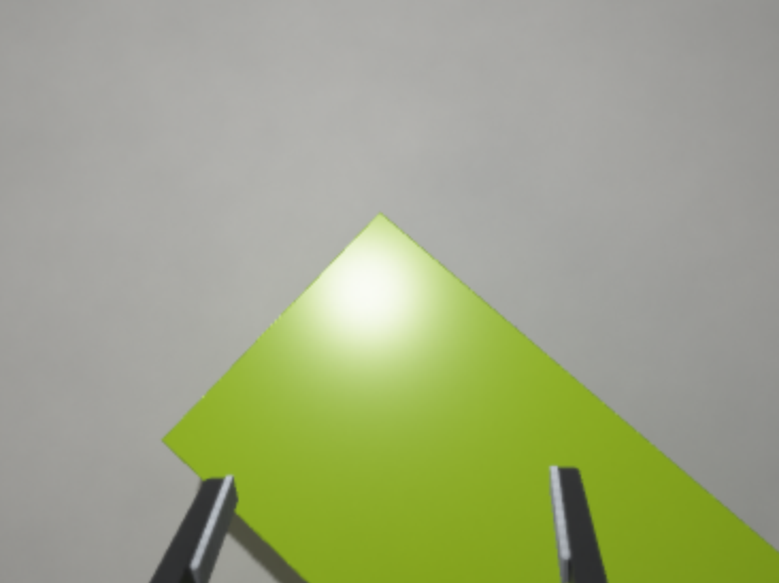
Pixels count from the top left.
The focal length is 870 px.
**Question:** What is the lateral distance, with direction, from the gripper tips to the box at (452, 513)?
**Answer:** Right: 0.9 centimetres

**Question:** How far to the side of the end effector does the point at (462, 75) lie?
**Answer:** Right: 1.0 centimetres

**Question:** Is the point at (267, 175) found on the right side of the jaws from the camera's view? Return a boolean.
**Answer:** False

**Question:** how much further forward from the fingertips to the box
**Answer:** Around 13.7 centimetres

